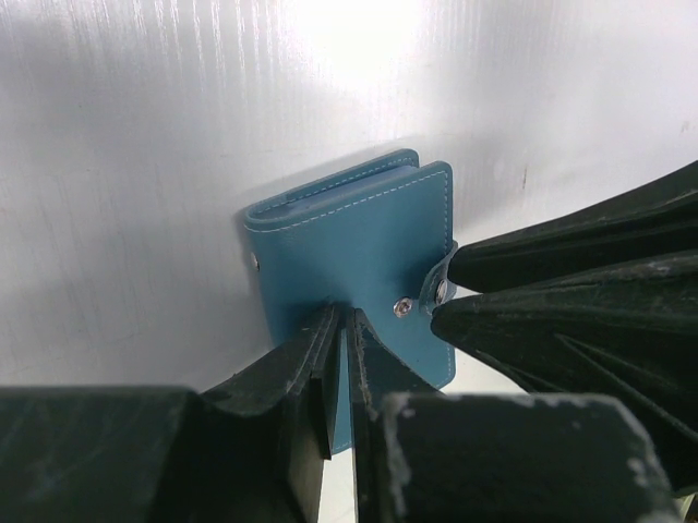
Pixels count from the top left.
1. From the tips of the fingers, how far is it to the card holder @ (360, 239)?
About 0.027 m.
